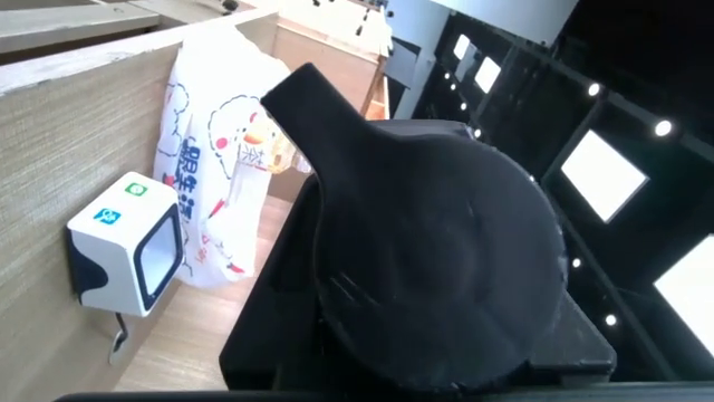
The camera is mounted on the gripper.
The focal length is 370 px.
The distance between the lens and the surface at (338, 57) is 85.6 cm.
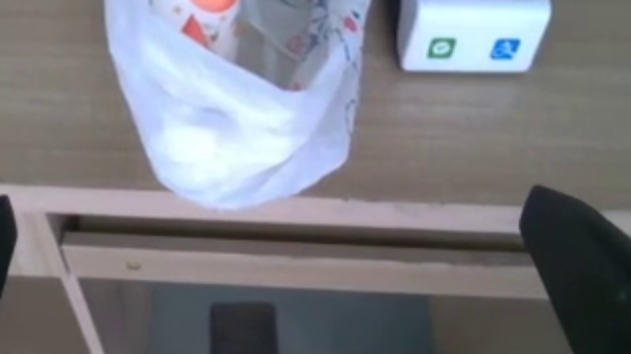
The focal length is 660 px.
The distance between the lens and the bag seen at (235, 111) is 33.4 cm.
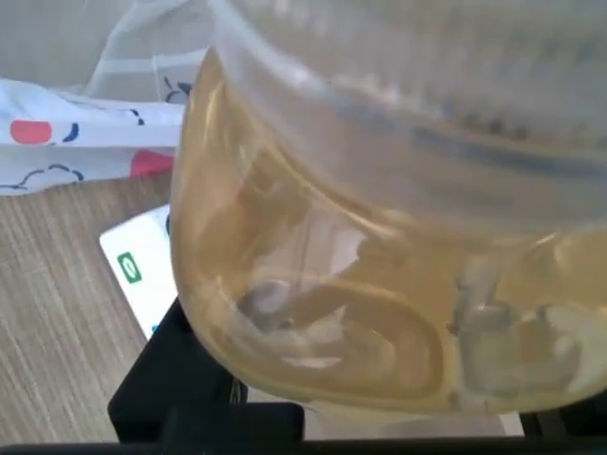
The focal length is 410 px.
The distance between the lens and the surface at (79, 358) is 23.8 cm.
